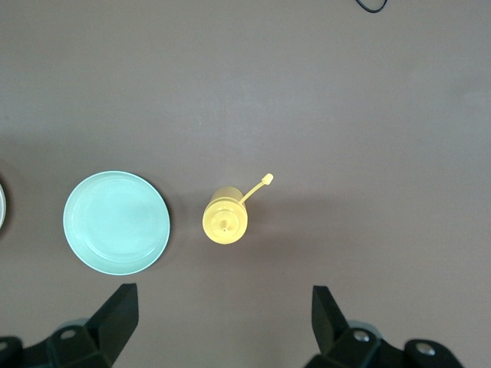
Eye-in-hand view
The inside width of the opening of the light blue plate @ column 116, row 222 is 183 millimeters.
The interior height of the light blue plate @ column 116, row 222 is 18 millimeters.
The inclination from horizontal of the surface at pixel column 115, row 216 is 1 deg.
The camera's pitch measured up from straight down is 6 deg.
